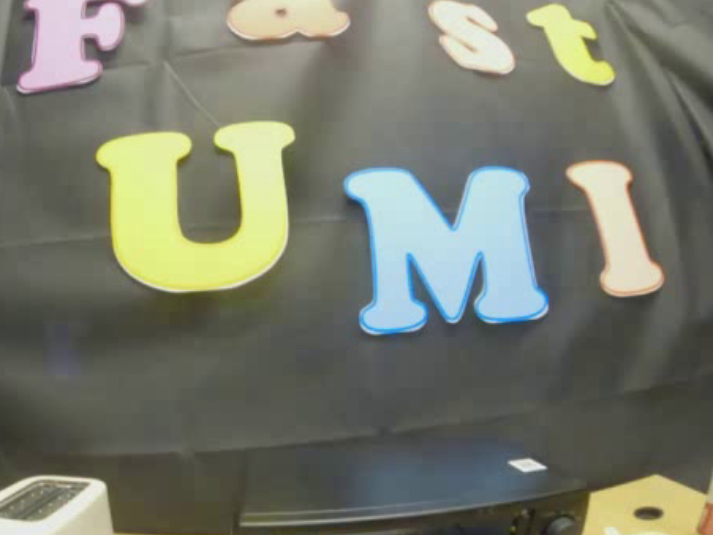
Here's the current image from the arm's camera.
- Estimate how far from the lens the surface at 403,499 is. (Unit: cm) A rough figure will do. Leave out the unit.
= 44
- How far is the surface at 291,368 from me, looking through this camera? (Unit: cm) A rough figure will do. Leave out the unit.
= 81
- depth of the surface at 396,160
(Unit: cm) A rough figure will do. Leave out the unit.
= 94
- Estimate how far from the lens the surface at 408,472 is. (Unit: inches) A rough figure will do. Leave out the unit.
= 21
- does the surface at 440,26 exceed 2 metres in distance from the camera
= no
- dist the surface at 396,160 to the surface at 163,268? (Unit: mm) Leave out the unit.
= 484
